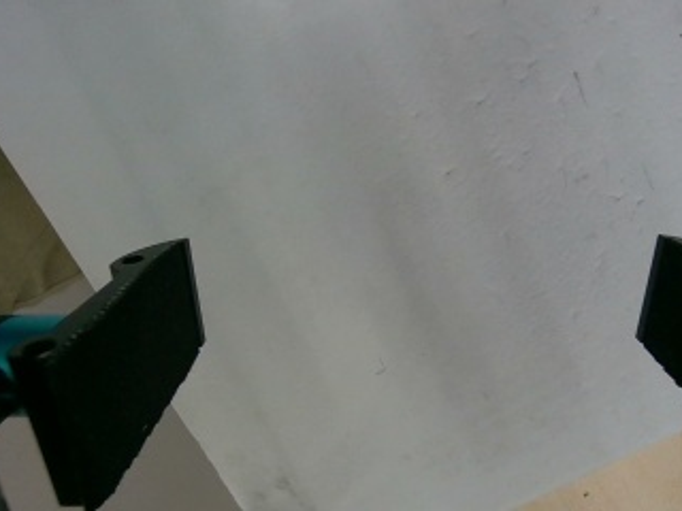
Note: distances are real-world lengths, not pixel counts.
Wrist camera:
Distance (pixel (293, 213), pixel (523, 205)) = 10.4 cm
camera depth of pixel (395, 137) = 20.2 cm
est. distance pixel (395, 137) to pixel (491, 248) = 6.6 cm
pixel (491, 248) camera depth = 20.8 cm
